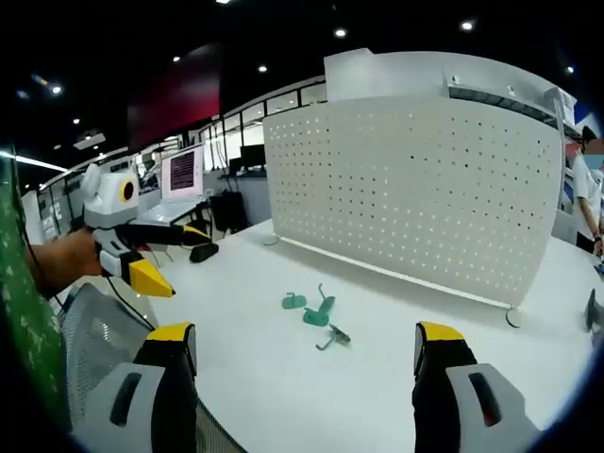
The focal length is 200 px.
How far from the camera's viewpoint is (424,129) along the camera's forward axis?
26.3cm

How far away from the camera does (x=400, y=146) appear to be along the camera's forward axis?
305mm

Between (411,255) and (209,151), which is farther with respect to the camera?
(209,151)

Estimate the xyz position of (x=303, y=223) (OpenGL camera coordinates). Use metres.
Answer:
(-0.004, 0.028, -0.533)

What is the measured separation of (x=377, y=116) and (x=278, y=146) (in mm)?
274

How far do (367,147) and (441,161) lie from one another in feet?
0.473

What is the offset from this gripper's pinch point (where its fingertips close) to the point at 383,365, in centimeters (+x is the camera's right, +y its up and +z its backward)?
(9.9, -13.0, -9.2)

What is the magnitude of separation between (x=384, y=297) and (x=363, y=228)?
0.154 meters

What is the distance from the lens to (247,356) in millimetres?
251

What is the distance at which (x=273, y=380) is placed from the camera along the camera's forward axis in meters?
0.213

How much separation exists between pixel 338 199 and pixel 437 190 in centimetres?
21.7

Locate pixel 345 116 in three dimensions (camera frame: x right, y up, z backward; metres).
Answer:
(0.082, 0.236, -0.347)

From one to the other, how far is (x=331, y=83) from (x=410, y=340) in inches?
120.97

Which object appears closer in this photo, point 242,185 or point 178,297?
point 178,297

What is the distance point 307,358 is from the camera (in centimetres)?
24.8

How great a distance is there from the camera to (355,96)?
86.03 inches

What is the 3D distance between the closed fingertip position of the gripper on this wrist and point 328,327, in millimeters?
202

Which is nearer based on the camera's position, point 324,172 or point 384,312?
point 384,312

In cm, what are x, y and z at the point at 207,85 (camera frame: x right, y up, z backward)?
(-34.2, 51.9, -49.1)

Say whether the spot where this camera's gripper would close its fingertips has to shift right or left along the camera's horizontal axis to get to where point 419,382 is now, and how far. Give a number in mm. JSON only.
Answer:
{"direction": "right", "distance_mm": 37}

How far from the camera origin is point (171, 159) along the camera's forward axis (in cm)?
75.2

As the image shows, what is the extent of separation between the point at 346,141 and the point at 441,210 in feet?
0.750

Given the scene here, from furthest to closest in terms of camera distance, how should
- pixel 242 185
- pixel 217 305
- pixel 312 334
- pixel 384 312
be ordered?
pixel 242 185, pixel 217 305, pixel 384 312, pixel 312 334

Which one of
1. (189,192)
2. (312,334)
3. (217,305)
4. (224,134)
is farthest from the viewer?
(224,134)

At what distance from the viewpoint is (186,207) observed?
68.4 cm

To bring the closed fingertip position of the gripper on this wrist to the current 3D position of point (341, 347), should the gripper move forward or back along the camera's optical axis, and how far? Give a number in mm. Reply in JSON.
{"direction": "forward", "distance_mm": 132}

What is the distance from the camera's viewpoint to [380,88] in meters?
2.007
